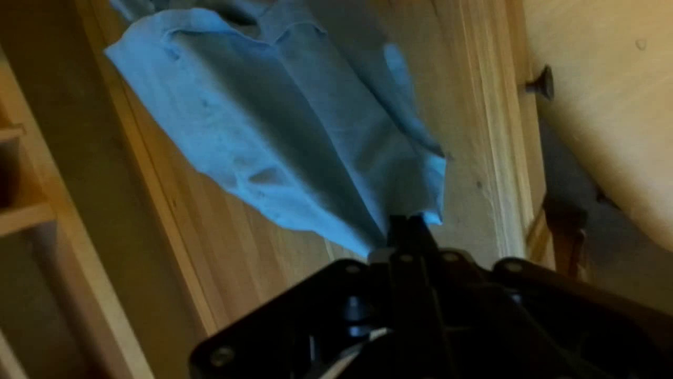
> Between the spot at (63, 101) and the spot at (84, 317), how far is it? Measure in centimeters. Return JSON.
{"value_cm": 26.6}
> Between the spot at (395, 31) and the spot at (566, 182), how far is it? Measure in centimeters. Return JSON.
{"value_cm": 84.9}
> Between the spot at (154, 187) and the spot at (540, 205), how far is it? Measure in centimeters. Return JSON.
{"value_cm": 48.8}
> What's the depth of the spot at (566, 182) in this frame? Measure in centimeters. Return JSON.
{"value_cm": 95.1}
